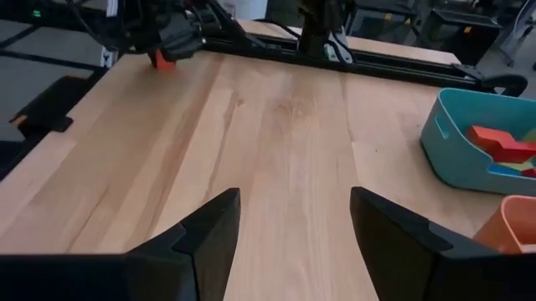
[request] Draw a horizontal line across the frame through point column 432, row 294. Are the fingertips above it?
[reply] yes
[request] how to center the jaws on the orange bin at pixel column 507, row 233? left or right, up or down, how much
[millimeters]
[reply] 207 to the right; 101 down
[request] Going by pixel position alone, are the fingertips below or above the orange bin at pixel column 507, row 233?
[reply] above
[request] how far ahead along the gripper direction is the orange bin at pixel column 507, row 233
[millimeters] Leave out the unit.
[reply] 109
